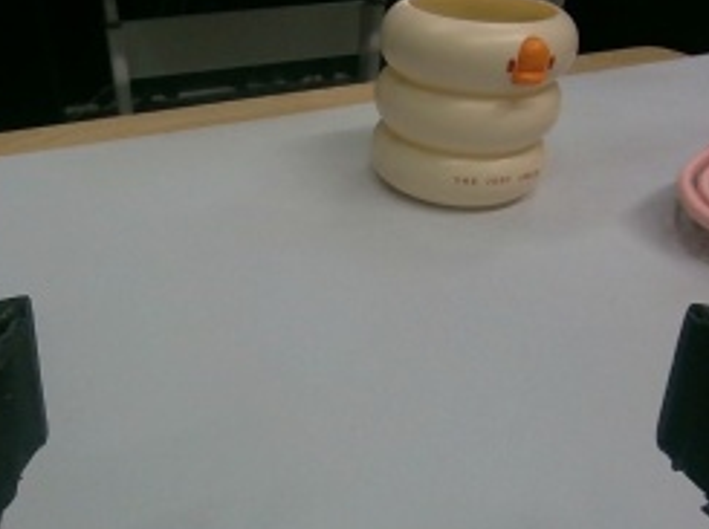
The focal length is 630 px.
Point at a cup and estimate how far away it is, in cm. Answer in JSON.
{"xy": [478, 44], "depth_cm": 30.1}
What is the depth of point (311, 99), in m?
0.55
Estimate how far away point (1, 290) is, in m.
0.29
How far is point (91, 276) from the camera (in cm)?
29.7
